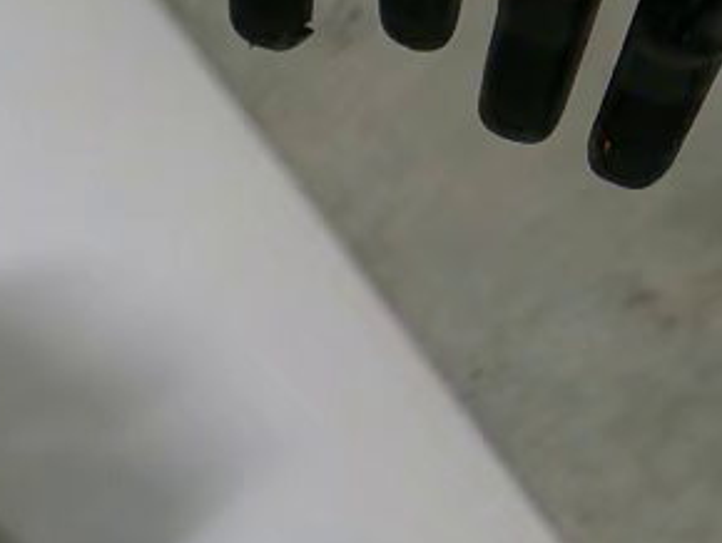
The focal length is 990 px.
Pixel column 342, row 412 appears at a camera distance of 16.1 inches.
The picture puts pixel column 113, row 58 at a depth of 17.5 inches.
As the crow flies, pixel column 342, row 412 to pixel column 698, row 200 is 8.1 inches.
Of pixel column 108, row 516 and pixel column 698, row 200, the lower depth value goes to pixel column 108, row 516.
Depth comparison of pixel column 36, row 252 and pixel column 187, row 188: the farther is pixel column 187, row 188.
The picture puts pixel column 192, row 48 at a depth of 21.2 inches.
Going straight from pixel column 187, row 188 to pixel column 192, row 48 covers 5.6 inches.
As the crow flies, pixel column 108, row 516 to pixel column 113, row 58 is 10.3 inches.
